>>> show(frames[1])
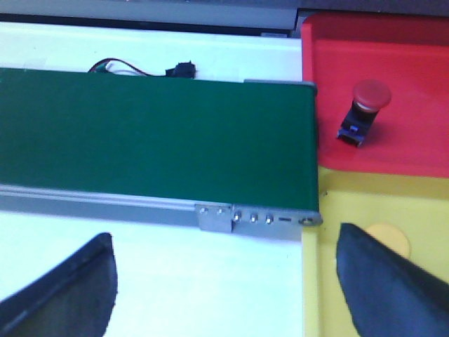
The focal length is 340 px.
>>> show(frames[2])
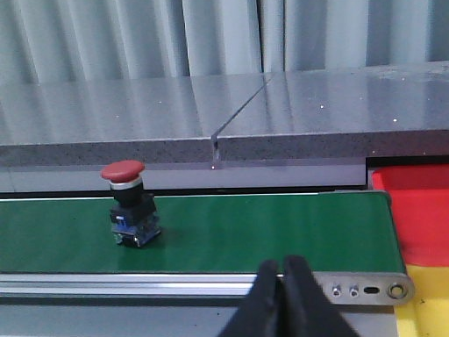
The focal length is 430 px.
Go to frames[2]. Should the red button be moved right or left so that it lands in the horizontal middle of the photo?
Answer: Right
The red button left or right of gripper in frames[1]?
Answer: Right
